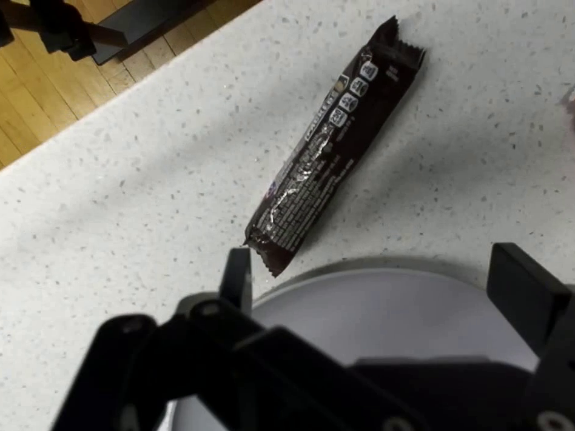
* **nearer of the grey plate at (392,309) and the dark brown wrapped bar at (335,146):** The dark brown wrapped bar
